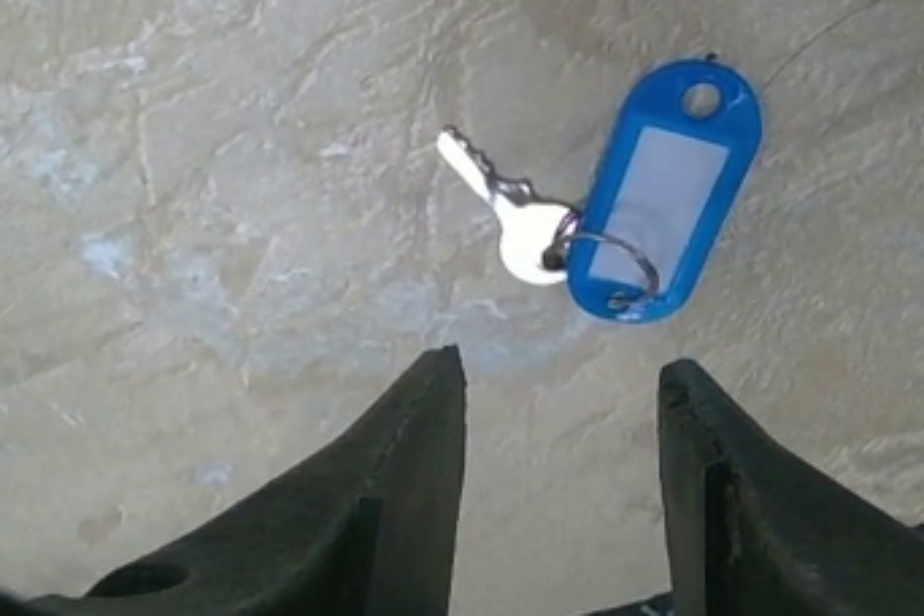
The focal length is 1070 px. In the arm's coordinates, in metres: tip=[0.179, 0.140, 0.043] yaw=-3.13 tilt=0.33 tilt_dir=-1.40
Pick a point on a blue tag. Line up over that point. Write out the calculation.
Blue tag: at (687, 139)
Spot straight below the gripper: (573, 267)
Offset right in the image ≈ 0.017 m
Offset up in the image ≈ 0.024 m
Image right, in the arm's axes = (cos(yaw), sin(yaw)) = (cos(-3.13), sin(-3.13)) = (-1.000, -0.012)
Image up, in the arm's axes = (-sin(yaw), cos(yaw)) = (0.012, -1.000)
Move = offset right × image right + offset up × image up = 0.017 × (-1.000, -0.012) + 0.024 × (0.012, -1.000) = (-0.017, -0.024) m
Target = tip + move = (0.179, 0.140) + (-0.017, -0.024) = (0.162, 0.116) m
Length of the move = √((-0.017)² + (-0.024)²) = 0.029 m
Lined up already (within 0.02 m)? 0.029 ≥ 0.02, so no
